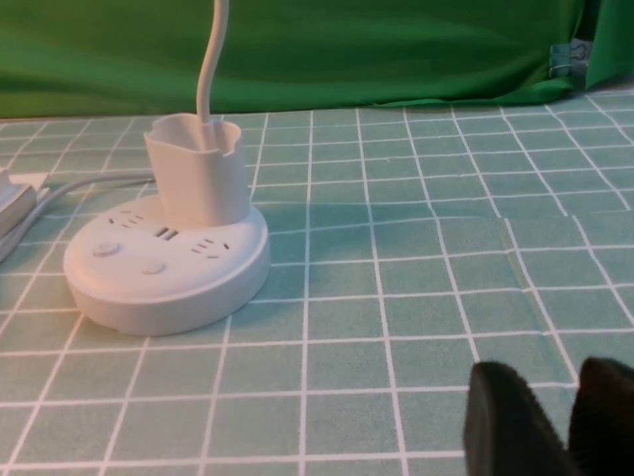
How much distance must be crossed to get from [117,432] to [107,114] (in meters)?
0.398

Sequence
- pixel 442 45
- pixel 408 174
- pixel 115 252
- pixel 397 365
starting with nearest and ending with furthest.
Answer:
pixel 397 365
pixel 115 252
pixel 408 174
pixel 442 45

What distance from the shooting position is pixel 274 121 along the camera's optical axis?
59.4 centimetres

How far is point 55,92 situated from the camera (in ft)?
1.956

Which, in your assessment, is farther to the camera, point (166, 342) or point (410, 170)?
point (410, 170)

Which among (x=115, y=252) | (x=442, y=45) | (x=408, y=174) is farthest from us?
(x=442, y=45)

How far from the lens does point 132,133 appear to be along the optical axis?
57.4 centimetres

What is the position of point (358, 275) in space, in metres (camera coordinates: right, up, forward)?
(0.027, -0.025, 0.392)

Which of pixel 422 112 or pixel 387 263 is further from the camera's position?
pixel 422 112

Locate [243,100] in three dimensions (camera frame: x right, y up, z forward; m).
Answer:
(-0.073, 0.137, 0.598)

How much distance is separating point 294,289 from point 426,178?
17.0 centimetres

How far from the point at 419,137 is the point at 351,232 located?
162 millimetres

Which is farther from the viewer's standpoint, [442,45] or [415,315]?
[442,45]

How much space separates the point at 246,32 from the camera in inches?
22.15

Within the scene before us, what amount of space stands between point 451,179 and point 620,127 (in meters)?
0.181

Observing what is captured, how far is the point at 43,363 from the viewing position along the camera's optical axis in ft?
1.126

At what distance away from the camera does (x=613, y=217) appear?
43.0cm

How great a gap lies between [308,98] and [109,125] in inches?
7.76

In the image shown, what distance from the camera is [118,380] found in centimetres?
33.0

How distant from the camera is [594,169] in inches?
19.12

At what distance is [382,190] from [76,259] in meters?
0.234

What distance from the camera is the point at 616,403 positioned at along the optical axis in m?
0.107

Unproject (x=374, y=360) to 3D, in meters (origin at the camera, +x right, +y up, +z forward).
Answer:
(0.032, -0.068, 0.331)
